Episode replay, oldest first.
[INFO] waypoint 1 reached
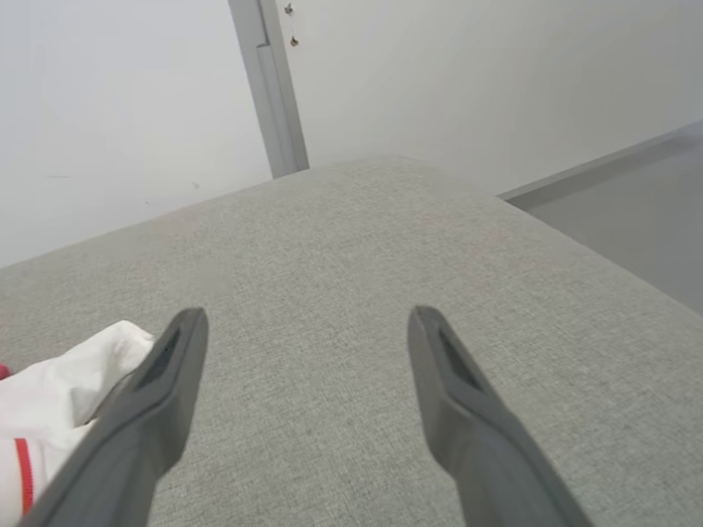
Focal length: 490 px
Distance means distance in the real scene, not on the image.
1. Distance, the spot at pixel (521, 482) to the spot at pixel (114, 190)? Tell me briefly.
I get 59.4 cm.
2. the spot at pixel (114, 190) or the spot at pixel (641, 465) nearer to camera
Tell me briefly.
The spot at pixel (641, 465).
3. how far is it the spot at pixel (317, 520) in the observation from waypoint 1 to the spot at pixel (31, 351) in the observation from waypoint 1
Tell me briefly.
About 20.9 cm, straight-line.
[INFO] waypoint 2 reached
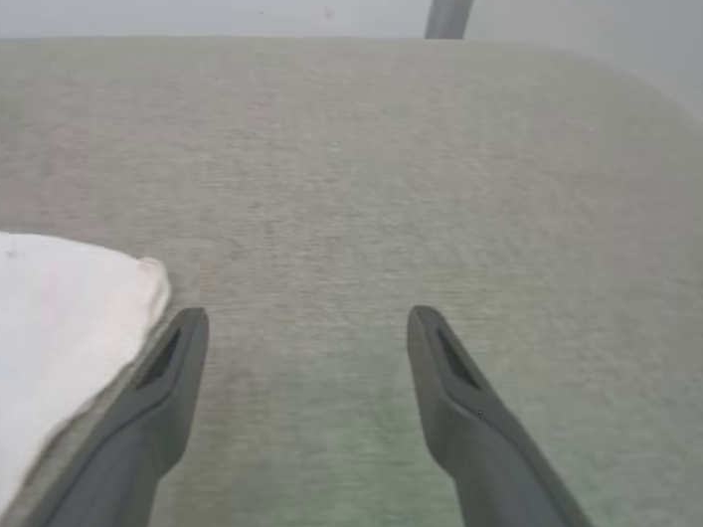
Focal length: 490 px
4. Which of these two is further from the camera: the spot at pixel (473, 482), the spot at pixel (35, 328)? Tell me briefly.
The spot at pixel (35, 328) is farther.
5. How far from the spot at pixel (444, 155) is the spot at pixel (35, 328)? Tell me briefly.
My estimate is 18.7 cm.
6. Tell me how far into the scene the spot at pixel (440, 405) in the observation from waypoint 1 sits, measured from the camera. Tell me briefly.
Somewhere near 8.4 cm.
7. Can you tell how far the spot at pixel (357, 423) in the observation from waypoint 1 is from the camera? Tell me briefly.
Looks like 23.7 cm.
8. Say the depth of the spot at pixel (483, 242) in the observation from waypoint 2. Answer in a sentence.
The camera is 20.4 cm from the spot at pixel (483, 242) in the observation from waypoint 2.
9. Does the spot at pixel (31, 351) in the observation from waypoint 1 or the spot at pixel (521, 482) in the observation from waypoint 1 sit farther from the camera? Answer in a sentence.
The spot at pixel (31, 351) in the observation from waypoint 1 is further.
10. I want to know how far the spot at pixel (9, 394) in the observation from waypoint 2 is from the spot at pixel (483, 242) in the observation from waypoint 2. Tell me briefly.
It comes to 17.3 cm.
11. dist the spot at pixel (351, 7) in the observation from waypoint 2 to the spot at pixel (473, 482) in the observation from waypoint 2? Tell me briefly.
Around 48.2 cm.
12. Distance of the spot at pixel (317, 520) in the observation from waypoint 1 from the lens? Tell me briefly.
Around 20.7 cm.
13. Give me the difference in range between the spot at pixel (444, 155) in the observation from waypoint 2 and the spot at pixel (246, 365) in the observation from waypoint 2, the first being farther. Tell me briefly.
by 8.5 cm
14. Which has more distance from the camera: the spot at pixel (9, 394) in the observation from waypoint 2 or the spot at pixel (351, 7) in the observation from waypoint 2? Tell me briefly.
The spot at pixel (351, 7) in the observation from waypoint 2.
